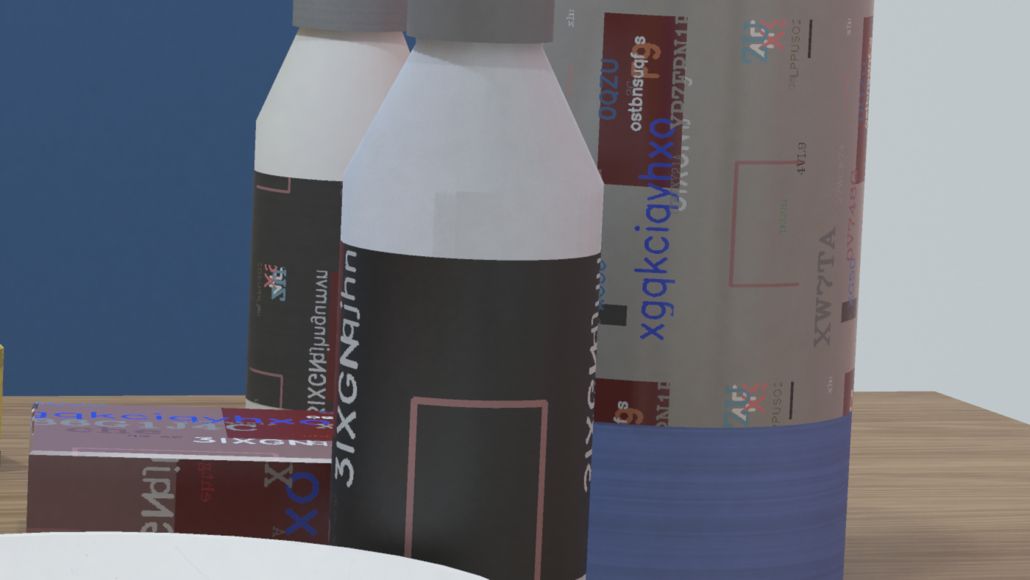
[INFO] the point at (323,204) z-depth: 115.0 cm
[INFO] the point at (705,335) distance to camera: 98.4 cm
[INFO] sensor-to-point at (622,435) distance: 98.7 cm
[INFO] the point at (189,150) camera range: 161.6 cm
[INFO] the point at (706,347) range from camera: 98.5 cm
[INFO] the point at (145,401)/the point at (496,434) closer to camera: The point at (496,434)
